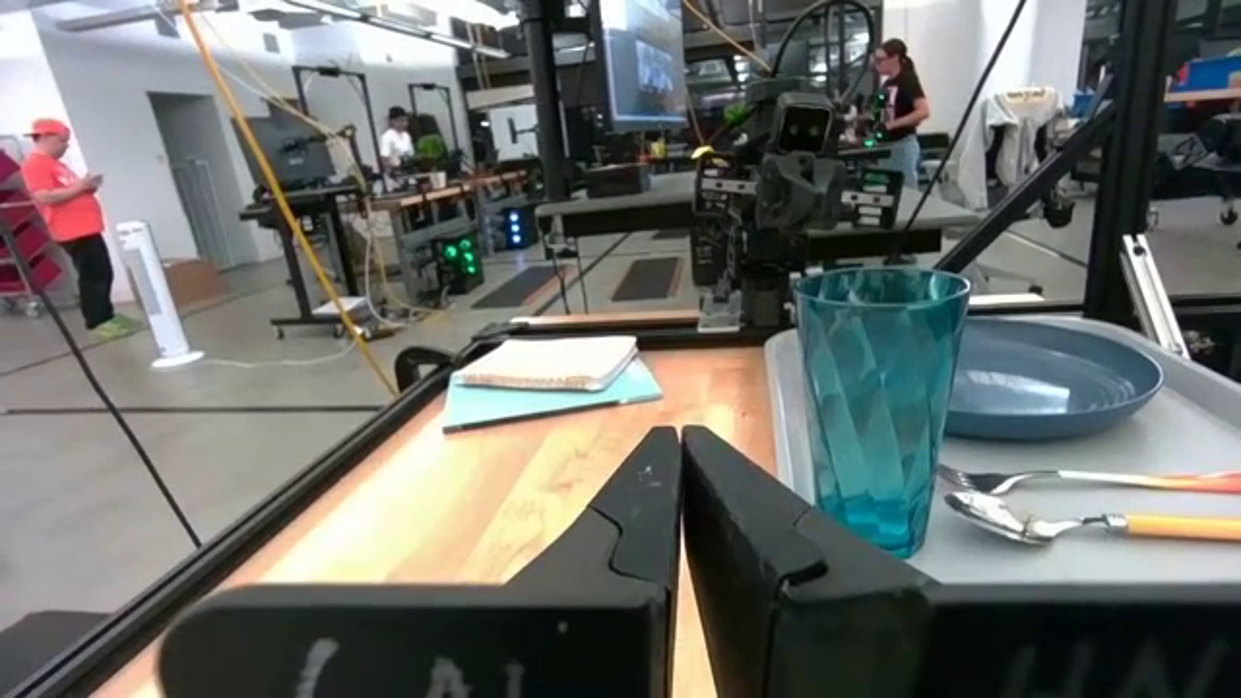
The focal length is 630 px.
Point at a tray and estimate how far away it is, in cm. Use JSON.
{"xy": [1177, 437], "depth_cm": 45.2}
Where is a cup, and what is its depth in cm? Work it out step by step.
Position in the image: (881, 313)
Endpoints: (806, 393), (945, 418)
Span in pixels = √((945 - 806)² + (418 - 393)²) = 141 px
Actual span ≈ 7.4 cm
Depth = focal length × actual span / span in pixels = 630 × 7.4 / 141 = 33.1 cm
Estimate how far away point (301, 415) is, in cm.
302.8
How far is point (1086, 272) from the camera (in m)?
0.676
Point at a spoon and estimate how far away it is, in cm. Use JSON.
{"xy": [976, 505], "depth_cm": 38.6}
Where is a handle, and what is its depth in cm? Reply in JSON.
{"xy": [1156, 526], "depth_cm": 35.5}
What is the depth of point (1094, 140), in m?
0.620
